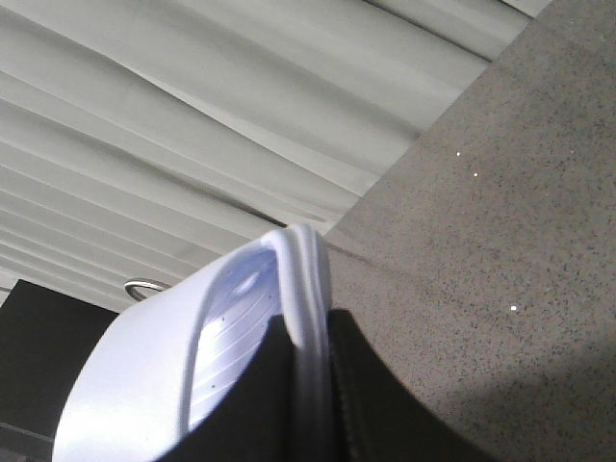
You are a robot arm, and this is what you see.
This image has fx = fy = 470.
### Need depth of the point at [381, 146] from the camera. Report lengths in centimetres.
Roughly 79.0 cm.

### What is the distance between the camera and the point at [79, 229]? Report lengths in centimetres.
Roughly 132.0 cm.

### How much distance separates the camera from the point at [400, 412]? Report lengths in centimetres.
Roughly 7.2 cm.

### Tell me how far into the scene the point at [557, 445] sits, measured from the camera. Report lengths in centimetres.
Roughly 29.0 cm.

